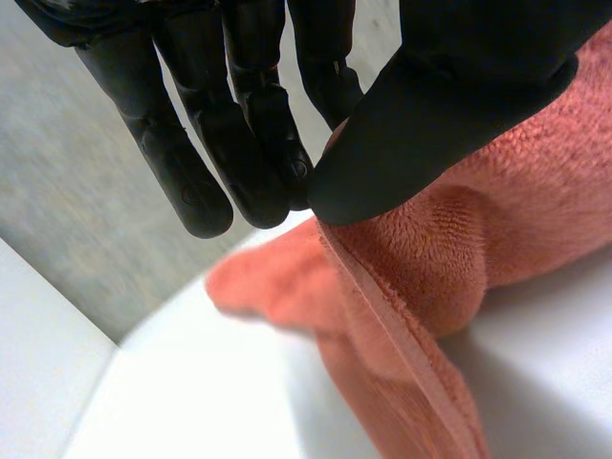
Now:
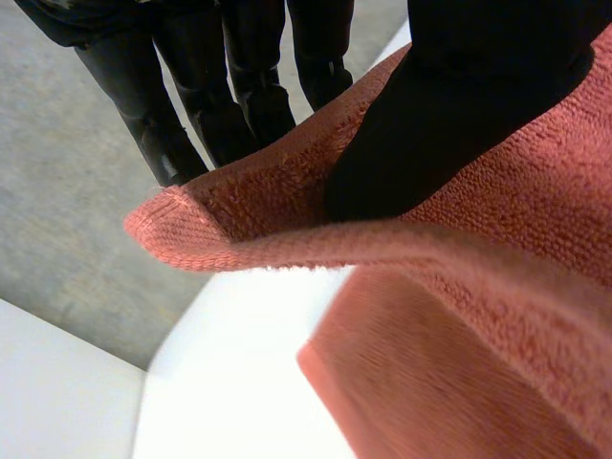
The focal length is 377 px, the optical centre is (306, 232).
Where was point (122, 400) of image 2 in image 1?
[90, 364]
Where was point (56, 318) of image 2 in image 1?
[54, 278]
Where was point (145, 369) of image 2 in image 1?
[117, 343]
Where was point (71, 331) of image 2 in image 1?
[63, 292]
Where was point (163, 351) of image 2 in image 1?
[137, 331]
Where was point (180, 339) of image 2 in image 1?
[155, 324]
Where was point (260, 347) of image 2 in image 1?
[215, 344]
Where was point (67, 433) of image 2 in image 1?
[36, 378]
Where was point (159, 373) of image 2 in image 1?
[128, 348]
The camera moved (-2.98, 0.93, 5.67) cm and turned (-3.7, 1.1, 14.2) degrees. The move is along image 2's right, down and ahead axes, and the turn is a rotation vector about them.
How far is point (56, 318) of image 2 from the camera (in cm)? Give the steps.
Match in image 1: (54, 278)
Lens distortion: small
Without the rotation = (54, 278) rotated by (3.7, -1.1, -14.2) degrees = (62, 315)
Disparity in x = 62 - 56 = 6 px, too small to triangulate
Estimated depth ≈ 50.9 cm
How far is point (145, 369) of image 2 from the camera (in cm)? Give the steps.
Match in image 1: (117, 343)
Lens distortion: small
Without the rotation = (117, 343) rotated by (3.7, -1.1, -14.2) degrees = (142, 361)
Disparity in y = 361 - 369 = -8 px, too small to triangulate
Estimated depth ≈ 55.3 cm
